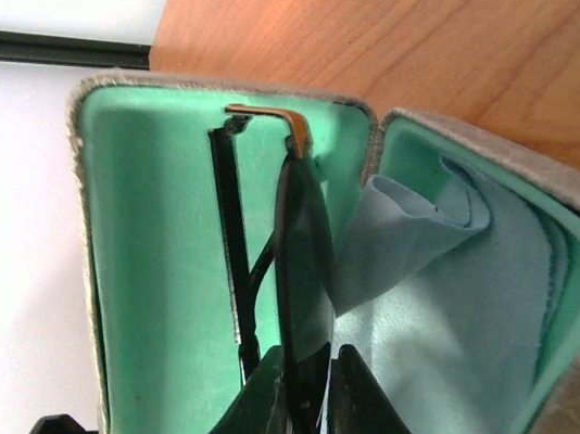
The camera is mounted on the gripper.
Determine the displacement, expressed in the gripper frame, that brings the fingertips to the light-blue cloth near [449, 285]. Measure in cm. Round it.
3 cm right, 2 cm up, 0 cm forward.
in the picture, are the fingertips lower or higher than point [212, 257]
Lower.
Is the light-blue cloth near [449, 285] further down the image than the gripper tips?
No.
